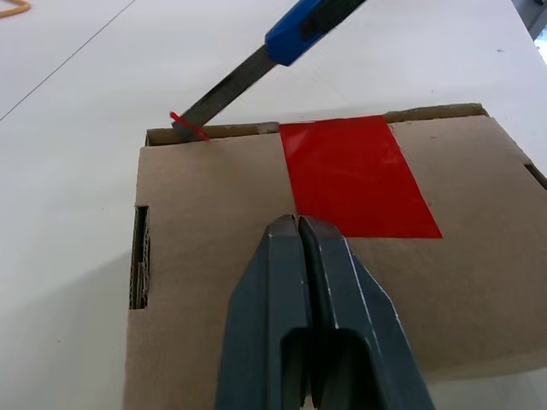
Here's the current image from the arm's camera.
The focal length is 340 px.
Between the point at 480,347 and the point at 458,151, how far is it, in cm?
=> About 7.7 centimeters, straight-line.
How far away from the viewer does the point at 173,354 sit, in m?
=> The depth is 0.083 meters.
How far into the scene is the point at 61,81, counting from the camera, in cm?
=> Its depth is about 27.4 centimeters.
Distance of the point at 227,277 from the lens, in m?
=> About 0.096 meters from the camera.
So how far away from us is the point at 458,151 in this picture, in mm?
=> Around 132 millimeters.
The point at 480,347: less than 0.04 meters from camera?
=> no
